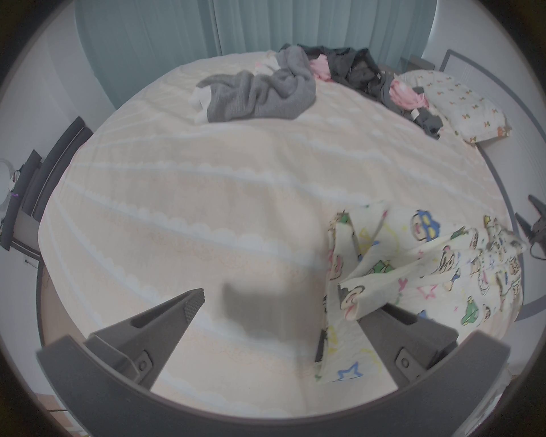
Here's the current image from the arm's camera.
Operator: Looking at this photo, what's the depth of the point at (284, 102)?
A: 11.6 centimeters
B: 6.9 centimeters
C: 33.4 centimeters
D: 19.7 centimeters
Robot: D
Operator: What is the direct line distance between the point at (284, 102) and the point at (251, 239)?
A: 10.1 centimeters
B: 14.8 centimeters
C: 21.7 centimeters
D: 6.9 centimeters
Robot: C
Operator: Estimate the camera's range to the point at (251, 239).
A: 6.3 centimeters
B: 29.7 centimeters
C: 13.7 centimeters
D: 2.9 centimeters
Robot: C
Operator: What's the additional depth of the point at (285, 208) compared with the point at (246, 333)?
A: 2.7 centimeters
B: 4.7 centimeters
Robot: B
Operator: In three-dimensional space, how far apart are the point at (246, 333) and the point at (285, 208)?
A: 49.6 centimeters
B: 24.3 centimeters
C: 11.9 centimeters
Robot: C
Operator: Figure out the depth difference between the point at (204, 130) and the closer point at (189, 206)
A: 8.7 centimeters
B: 5.3 centimeters
Robot: B
